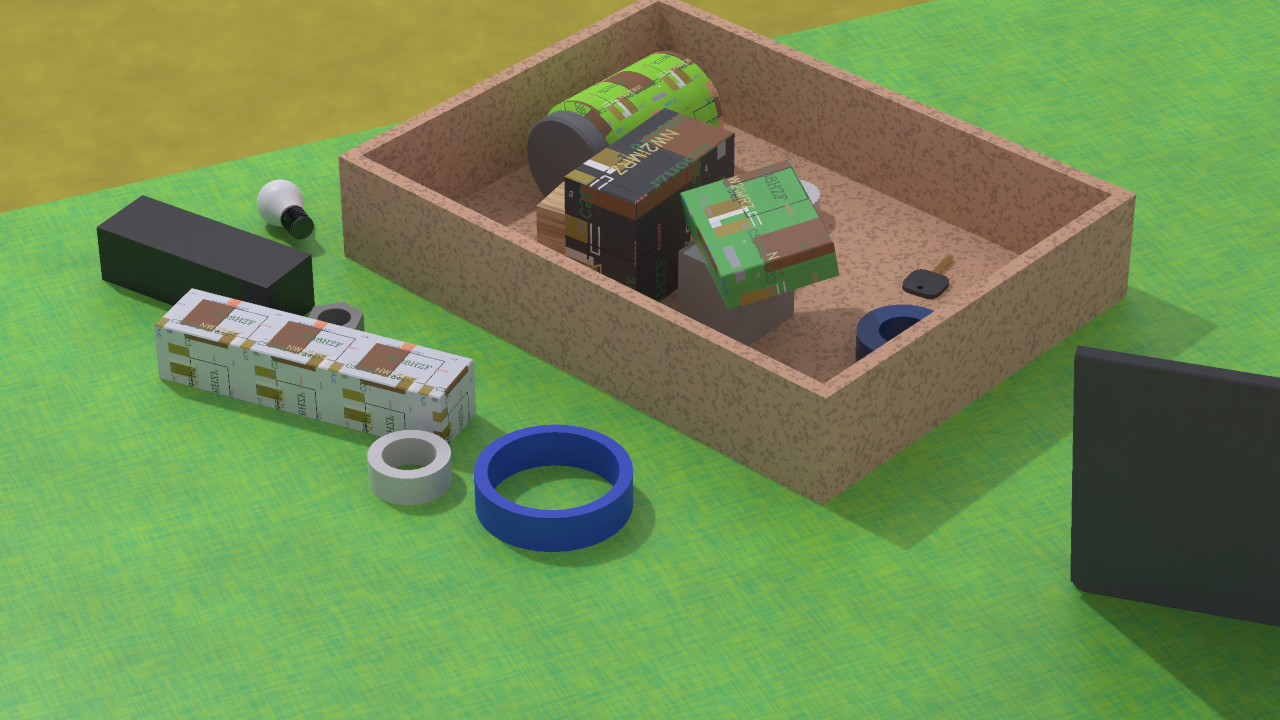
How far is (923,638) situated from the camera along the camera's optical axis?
5.992 ft

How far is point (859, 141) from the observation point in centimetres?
220.3

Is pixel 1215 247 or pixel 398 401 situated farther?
pixel 1215 247

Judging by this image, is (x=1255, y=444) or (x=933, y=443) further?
(x=933, y=443)

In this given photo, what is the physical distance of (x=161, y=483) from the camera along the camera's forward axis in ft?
6.387

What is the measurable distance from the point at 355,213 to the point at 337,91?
1.459 meters

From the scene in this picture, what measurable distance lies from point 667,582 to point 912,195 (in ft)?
1.408

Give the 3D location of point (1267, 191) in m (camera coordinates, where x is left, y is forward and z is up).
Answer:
(-0.416, 2.216, 0.112)

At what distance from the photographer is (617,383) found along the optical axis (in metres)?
2.011

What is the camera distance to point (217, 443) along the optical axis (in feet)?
6.495

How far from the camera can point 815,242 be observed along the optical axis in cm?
199.9

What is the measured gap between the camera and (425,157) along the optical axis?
2.158 meters

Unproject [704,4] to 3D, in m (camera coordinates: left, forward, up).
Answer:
(-0.072, 3.723, 0.396)

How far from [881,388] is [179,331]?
425 millimetres

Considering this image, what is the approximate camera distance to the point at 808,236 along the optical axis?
2.004 metres

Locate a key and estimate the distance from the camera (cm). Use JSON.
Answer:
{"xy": [928, 281], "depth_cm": 211.3}

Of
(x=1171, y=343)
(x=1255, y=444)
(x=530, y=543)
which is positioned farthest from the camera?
(x=1171, y=343)

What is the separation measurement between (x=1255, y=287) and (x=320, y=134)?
155.9cm
